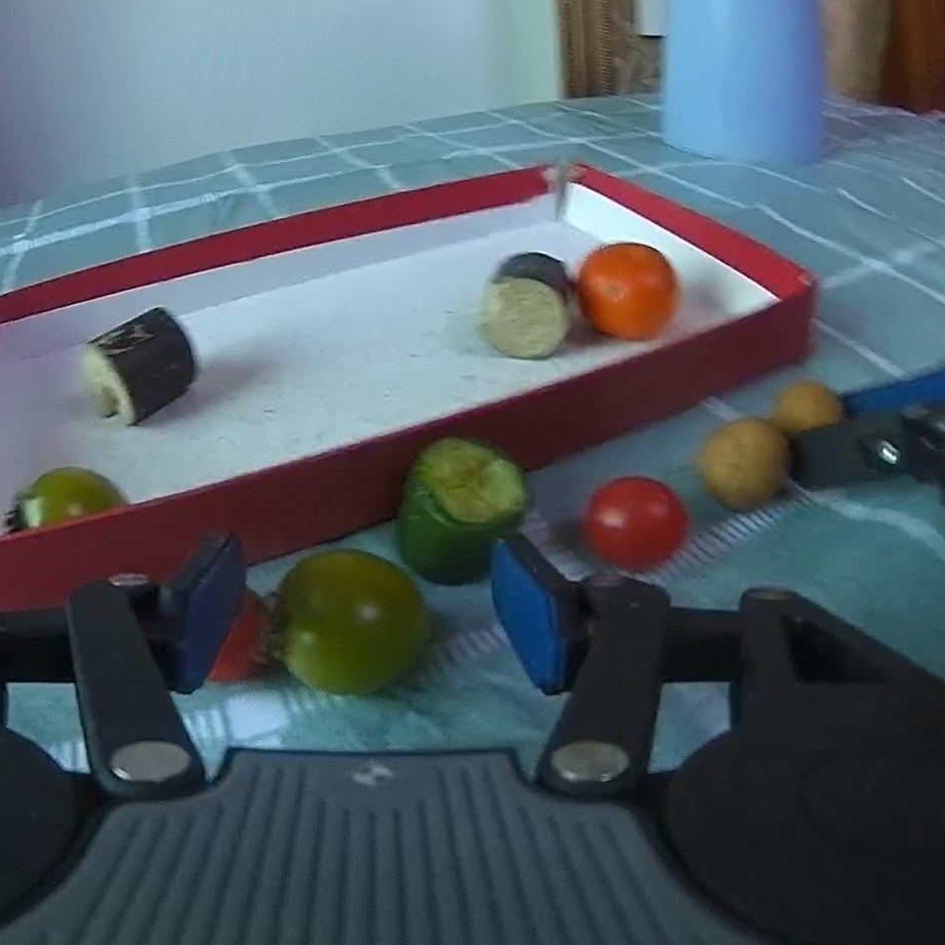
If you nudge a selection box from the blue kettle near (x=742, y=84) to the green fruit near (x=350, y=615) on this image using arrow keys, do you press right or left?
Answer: Left.
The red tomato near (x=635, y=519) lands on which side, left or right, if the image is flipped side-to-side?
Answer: Left.
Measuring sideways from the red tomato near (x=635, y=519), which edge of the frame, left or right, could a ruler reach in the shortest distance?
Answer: Right.
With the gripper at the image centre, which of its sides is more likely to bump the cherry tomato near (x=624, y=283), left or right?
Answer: Right.
